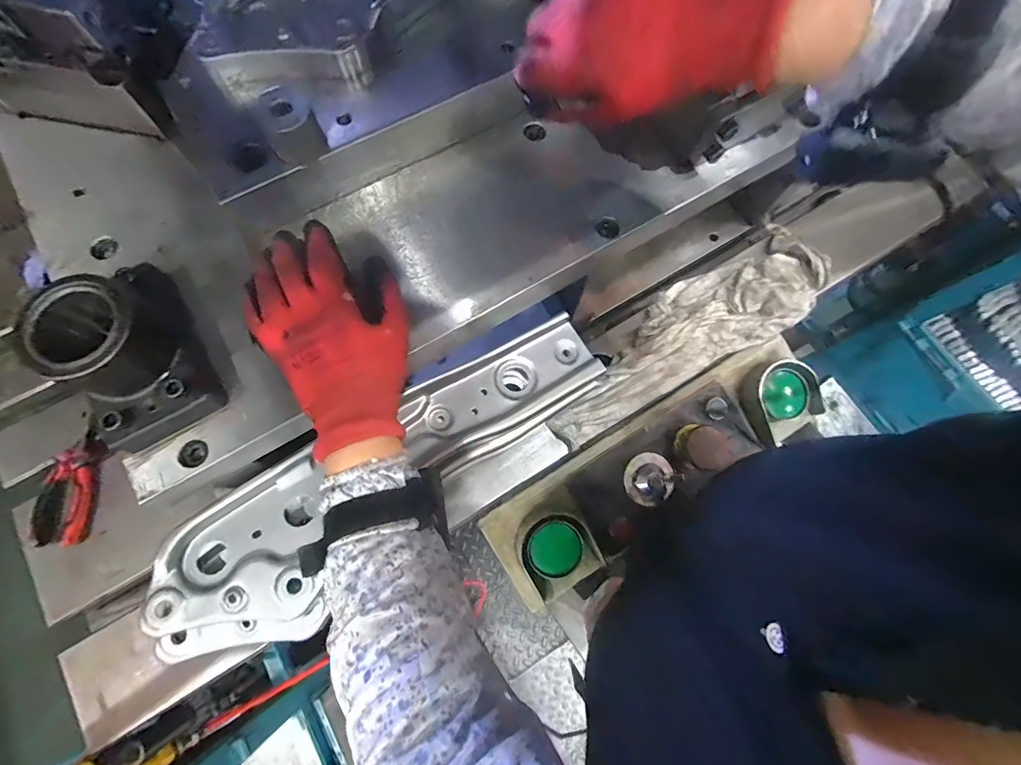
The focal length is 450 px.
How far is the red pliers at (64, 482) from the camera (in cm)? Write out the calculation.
Edge pixels: (89, 418), (55, 543)
Actual size across the view ≈ 15.8 cm
Apparent size = √((89 − 55)² + (543 − 418)²) = 130 px
Depth = focal length × actual size / apparent size = 450 × 15.8 / 130 = 54.7 cm
